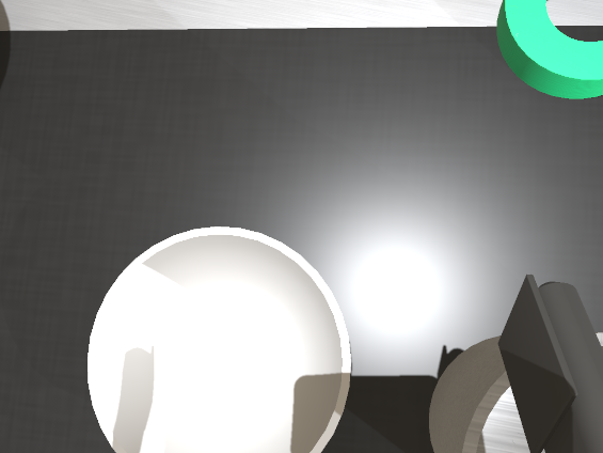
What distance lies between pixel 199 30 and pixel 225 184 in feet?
0.241

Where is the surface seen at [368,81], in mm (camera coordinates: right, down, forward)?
(29, -62, 267)

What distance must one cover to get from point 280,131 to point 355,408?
119 mm

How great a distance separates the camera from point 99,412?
230 mm

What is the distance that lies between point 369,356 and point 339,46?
0.433 ft

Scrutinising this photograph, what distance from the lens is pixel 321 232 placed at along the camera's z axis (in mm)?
258

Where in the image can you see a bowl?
(219, 363)

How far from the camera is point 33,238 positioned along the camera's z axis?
0.902 feet

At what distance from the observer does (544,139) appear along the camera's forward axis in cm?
25.3

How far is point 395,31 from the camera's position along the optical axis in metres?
0.269

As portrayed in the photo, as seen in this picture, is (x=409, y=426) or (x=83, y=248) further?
(x=83, y=248)

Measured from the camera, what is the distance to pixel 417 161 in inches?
10.17

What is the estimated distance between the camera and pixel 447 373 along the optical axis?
230 millimetres

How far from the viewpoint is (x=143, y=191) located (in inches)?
10.70

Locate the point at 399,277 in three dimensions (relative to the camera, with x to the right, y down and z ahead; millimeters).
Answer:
(39, 20, 251)

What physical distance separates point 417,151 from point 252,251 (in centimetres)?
8.0
